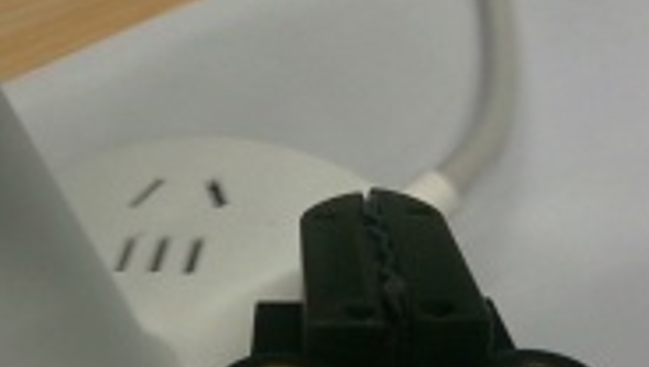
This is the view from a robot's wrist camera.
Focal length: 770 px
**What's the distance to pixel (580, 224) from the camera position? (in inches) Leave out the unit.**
6.2

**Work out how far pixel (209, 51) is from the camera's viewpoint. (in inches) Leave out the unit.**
8.5

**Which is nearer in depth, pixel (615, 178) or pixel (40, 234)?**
pixel (40, 234)

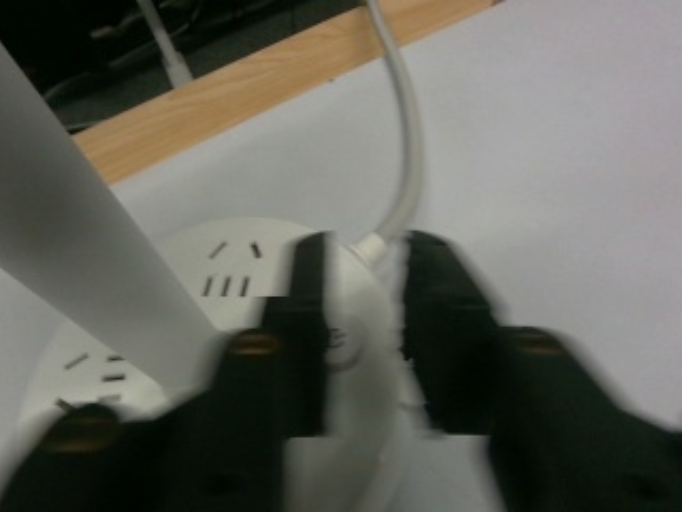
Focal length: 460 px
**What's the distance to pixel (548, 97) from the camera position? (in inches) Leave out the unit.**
8.5

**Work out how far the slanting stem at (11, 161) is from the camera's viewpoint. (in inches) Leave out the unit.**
2.4

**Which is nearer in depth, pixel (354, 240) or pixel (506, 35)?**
pixel (354, 240)

